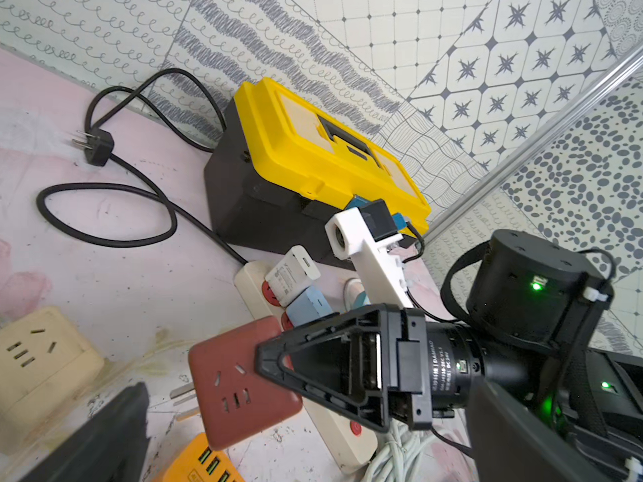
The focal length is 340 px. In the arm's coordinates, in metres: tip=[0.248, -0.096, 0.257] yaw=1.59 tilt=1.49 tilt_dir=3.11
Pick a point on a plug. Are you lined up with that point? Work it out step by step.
Plug: pixel (95, 142)
Going straight down, the gripper lands: below the image
Offset right in the image ≈ -0.177 m
Offset up in the image ≈ 0.324 m
Image right, in the arm's axes = (cos(yaw), sin(yaw)) = (cos(1.59), sin(1.59)) = (-0.019, 1.000)
Image up, in the arm's axes = (-sin(yaw), cos(yaw)) = (-1.000, -0.019)
Move = offset right · image right + offset up · image up = -0.177 · (-0.019, 1.000) + 0.324 · (-1.000, -0.019) = (-0.321, -0.183) m
Target = tip + move = (0.248, -0.096) + (-0.321, -0.183) = (-0.073, -0.279) m
Length of the move = √((-0.321)² + (-0.183)²) = 0.369 m
Lined up (within 0.02 m)? 0.369 ≥ 0.02, so no
